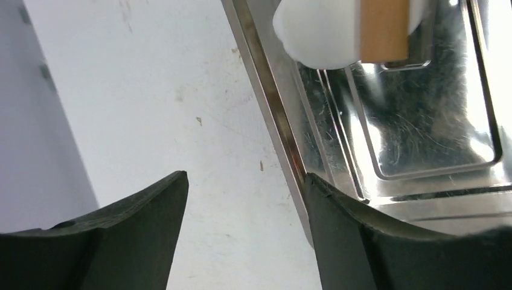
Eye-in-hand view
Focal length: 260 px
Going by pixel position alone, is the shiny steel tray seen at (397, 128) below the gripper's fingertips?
No.
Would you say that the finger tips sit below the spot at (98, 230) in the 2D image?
No.
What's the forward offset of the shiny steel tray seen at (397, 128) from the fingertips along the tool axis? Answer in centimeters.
Roughly 7.2 cm.
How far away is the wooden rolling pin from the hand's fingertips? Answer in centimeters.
14.1 cm from the fingertips.
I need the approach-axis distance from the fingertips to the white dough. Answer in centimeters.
About 12.8 cm, forward only.
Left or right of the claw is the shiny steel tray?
Easy: right.
